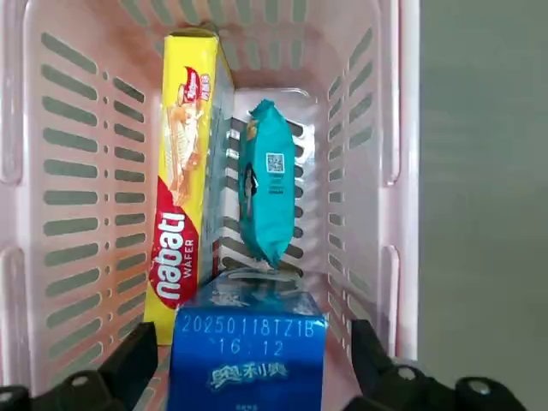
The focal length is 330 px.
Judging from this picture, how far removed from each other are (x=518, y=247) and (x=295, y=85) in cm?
24.5

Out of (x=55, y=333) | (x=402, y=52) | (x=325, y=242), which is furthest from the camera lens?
(x=325, y=242)

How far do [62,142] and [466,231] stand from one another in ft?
1.035

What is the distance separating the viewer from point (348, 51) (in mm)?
206

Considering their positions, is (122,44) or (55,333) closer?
(55,333)

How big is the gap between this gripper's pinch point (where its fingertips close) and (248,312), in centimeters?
3.0

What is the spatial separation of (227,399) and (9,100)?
164 mm

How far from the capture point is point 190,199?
7.97 inches

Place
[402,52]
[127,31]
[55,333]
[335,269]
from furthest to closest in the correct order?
[335,269]
[127,31]
[55,333]
[402,52]

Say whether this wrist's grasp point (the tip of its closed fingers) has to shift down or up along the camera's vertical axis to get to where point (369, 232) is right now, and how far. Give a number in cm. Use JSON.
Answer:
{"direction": "up", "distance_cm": 4.1}

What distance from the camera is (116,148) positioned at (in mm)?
239

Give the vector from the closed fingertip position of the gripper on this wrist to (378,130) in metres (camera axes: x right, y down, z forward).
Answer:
(0.058, -0.091, 0.003)

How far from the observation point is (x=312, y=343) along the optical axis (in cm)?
12.5

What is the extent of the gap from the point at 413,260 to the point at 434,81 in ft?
0.699

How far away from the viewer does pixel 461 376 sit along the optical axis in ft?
0.975

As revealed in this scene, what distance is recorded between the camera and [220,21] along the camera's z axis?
0.683 feet

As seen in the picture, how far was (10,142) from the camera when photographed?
155 mm

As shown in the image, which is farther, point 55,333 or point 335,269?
point 335,269

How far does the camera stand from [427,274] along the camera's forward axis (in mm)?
296

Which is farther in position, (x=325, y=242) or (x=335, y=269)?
(x=325, y=242)

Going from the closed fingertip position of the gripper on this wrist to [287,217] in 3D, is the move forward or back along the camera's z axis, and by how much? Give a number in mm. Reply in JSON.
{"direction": "forward", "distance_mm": 101}

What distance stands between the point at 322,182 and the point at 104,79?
0.183 meters

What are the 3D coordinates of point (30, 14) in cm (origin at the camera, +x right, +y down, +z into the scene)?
(-11.9, -9.4, 16.1)

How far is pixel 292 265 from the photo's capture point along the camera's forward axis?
0.981ft

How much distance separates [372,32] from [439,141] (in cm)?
16.3

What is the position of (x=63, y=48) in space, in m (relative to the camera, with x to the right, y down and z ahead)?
(-0.119, -0.089, 0.185)

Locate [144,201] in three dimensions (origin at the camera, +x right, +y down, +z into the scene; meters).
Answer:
(-0.111, -0.005, 0.281)
